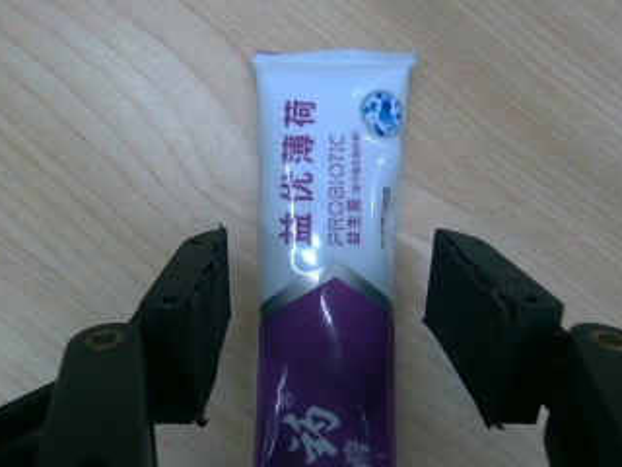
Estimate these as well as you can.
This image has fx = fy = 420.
Could you check if the wooden table at [30, 146] is closer to the camera than 0.3 metres? Return a boolean. true
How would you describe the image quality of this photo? The image is slightly soft and grainy, with some glare on shiny plastic.
Compute the depth of the spot at pixel [96, 22] in camera coordinates. Roughly is fine. 0.13 metres
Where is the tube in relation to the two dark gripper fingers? Between them
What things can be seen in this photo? A white and purple tube, a light wood-grain surface and two black gripper fingers are in view.
